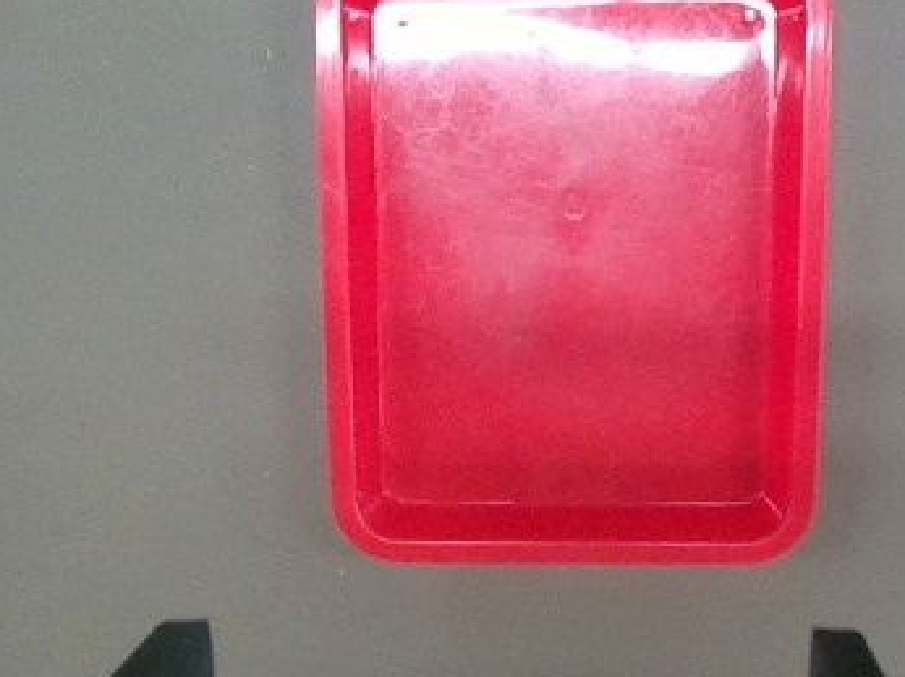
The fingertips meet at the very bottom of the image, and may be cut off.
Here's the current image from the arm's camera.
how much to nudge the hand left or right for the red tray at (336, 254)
Approximately 119mm to the left.
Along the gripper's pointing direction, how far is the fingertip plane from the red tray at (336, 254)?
The red tray at (336, 254): 375mm.
